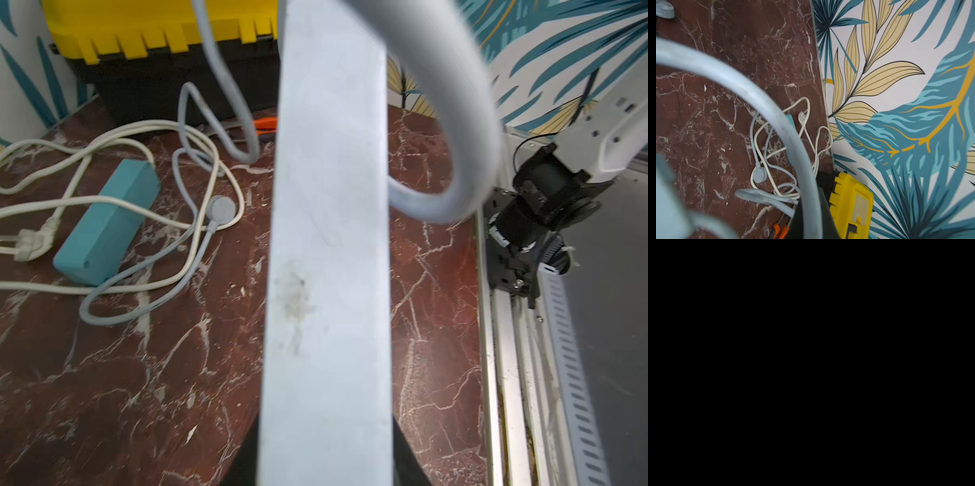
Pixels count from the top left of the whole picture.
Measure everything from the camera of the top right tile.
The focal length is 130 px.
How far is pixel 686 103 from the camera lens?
0.282 meters

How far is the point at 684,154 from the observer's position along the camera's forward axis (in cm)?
27.7

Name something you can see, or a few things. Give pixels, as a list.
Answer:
- cord [747, 83]

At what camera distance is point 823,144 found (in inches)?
22.66

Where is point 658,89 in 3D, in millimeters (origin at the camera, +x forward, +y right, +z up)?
(254, -312, 56)

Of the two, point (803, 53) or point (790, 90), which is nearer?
point (790, 90)

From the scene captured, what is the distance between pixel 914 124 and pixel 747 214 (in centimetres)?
53.9

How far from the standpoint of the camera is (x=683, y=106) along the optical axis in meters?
0.278

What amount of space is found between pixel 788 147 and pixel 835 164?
0.622 meters

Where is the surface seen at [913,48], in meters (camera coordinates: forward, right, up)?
(0.390, 0.279, 0.190)

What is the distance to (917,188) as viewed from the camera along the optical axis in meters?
0.441

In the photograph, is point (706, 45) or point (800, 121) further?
point (800, 121)

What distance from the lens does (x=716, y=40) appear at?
0.324 meters

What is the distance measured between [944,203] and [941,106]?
26.3 cm

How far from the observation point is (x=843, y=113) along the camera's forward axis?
579mm

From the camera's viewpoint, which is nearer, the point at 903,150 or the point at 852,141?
the point at 903,150

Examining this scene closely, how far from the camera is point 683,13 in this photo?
0.283 meters

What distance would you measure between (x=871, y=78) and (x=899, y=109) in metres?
0.132
